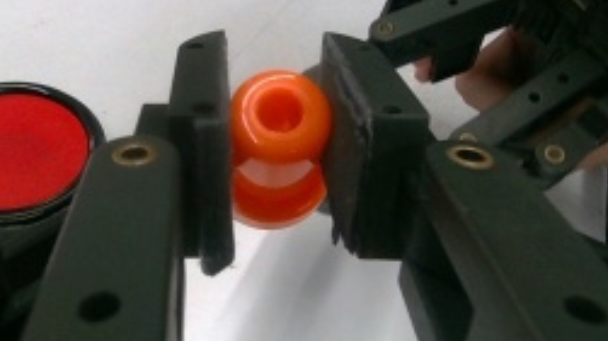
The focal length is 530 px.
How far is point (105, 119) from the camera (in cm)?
22.9
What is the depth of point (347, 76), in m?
0.094
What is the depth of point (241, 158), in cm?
10.1
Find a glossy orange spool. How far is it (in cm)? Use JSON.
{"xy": [277, 105], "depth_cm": 10.2}
